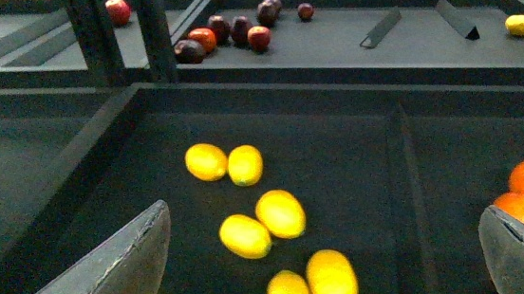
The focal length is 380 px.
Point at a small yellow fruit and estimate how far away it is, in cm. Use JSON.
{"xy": [279, 211], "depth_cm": 59.3}
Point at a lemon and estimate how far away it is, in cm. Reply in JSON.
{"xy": [243, 234], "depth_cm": 56.2}
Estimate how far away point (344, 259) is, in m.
0.519
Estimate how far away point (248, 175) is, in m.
0.689
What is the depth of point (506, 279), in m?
0.089
